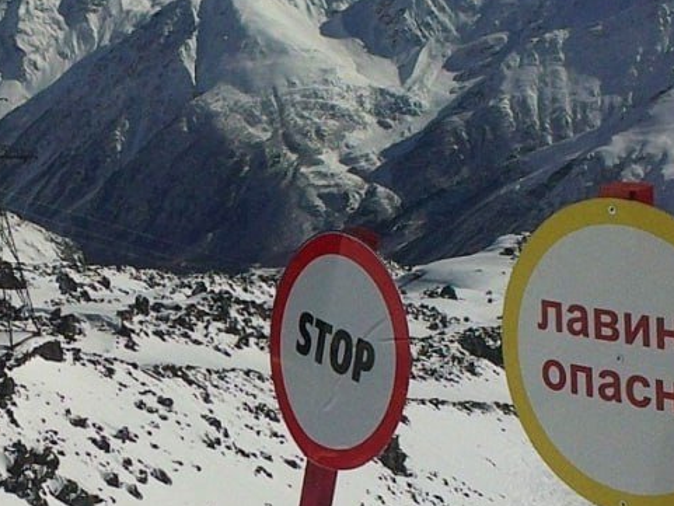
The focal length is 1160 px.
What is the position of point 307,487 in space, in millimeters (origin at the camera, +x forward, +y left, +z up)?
(3561, 92, -720)

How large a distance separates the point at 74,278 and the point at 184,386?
29695 mm

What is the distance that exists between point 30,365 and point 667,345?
28.4m

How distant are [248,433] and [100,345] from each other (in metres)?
11.3

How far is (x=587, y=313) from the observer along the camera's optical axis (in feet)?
9.13

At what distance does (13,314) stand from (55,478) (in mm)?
23069

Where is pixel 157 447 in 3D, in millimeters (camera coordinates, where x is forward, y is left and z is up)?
(28484, 4461, -4853)

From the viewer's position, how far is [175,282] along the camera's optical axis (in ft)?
243

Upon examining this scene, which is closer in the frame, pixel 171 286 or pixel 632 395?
pixel 632 395

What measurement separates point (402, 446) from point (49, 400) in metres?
12.7

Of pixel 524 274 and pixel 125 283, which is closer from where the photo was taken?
pixel 524 274

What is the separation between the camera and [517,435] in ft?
144

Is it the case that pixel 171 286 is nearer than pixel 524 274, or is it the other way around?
pixel 524 274

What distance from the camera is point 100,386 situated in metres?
30.8

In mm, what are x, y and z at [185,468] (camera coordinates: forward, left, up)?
(27867, 3676, -5251)

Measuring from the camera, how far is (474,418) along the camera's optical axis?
4336cm

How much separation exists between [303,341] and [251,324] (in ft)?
176

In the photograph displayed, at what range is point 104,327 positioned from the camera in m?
47.3

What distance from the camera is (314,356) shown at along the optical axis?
3.66m

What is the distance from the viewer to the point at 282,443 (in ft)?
111

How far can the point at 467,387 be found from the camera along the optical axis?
51.6 meters
